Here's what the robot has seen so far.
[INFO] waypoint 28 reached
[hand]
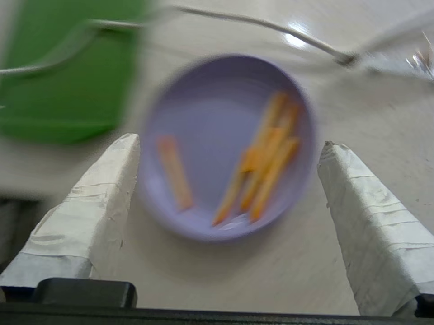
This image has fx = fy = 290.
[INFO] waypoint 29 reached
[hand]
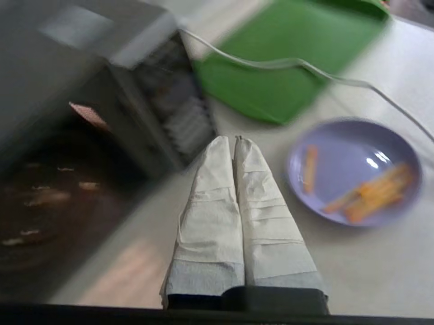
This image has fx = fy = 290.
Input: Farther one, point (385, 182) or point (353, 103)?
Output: Point (353, 103) is deeper.
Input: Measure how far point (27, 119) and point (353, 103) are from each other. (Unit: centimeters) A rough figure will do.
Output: About 53 centimeters apart.
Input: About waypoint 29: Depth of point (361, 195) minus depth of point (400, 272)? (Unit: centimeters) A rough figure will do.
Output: It's 6 centimeters deeper.
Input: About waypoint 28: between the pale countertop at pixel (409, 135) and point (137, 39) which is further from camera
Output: Point (137, 39) is further.
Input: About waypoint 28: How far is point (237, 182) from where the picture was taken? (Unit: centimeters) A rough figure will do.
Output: I'd say 32 centimeters.
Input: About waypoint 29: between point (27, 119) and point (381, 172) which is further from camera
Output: Point (381, 172), it's more distant.
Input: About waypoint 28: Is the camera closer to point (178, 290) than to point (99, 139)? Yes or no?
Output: yes
